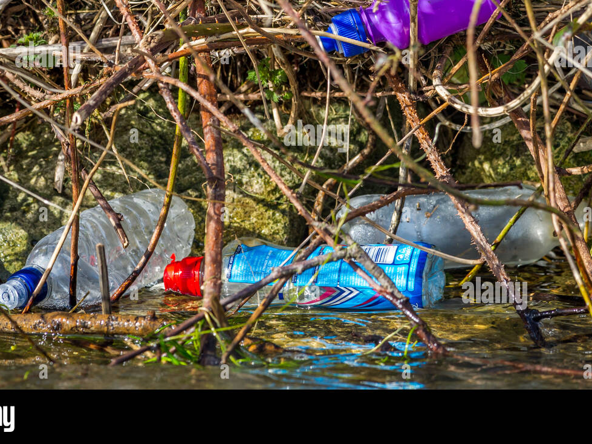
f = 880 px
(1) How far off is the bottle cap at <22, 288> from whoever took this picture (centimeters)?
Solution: 60.0
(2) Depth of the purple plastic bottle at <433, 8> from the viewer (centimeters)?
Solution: 61.1
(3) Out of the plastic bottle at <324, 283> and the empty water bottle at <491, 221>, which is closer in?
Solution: plastic bottle
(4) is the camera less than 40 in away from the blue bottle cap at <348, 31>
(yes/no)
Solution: Yes.
